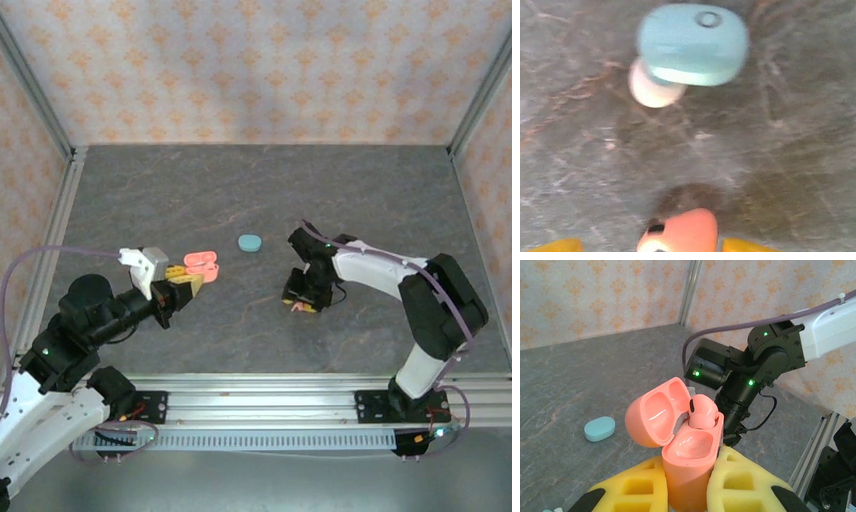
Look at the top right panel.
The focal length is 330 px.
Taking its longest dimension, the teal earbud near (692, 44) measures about 1.0 inches.
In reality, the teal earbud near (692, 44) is 0.6 inches wide.
